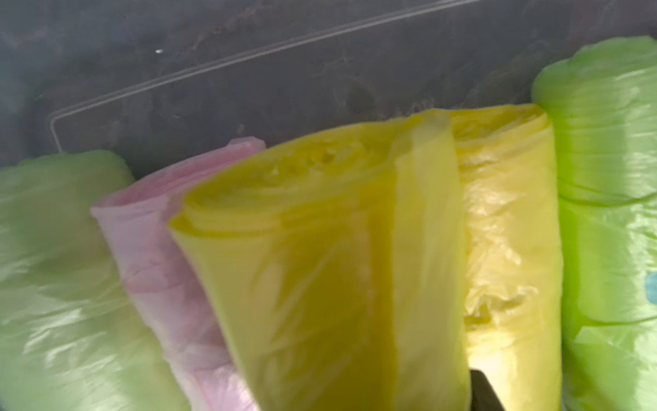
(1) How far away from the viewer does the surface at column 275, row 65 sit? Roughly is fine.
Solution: 129 millimeters
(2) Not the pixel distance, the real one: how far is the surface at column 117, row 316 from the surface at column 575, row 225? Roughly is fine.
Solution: 133 millimeters
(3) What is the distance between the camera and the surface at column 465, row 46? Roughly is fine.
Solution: 124 millimeters
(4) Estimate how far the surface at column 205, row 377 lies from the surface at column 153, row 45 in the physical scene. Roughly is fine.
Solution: 99 millimeters
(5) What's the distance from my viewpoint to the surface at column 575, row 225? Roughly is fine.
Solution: 104 millimeters
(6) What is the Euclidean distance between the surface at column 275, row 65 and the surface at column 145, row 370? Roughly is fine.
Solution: 96 millimeters
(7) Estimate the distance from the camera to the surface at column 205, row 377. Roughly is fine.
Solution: 105 millimeters
